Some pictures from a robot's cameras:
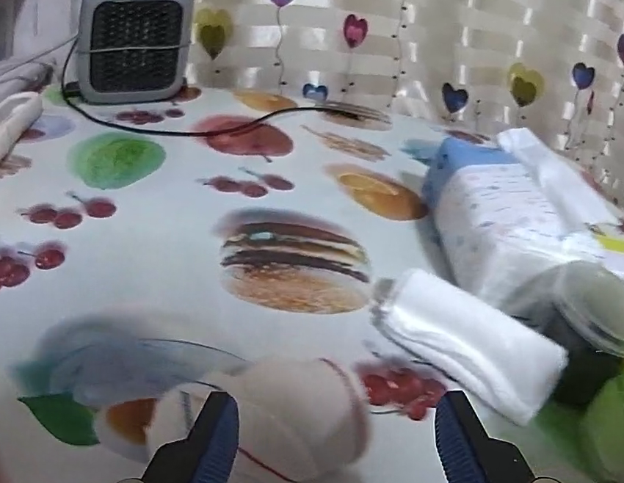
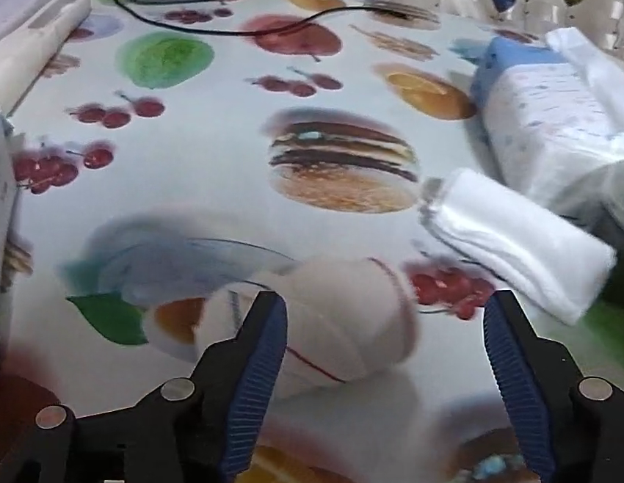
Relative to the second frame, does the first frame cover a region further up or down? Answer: Up.
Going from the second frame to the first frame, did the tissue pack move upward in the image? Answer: No.
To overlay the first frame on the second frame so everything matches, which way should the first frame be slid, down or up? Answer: Up.
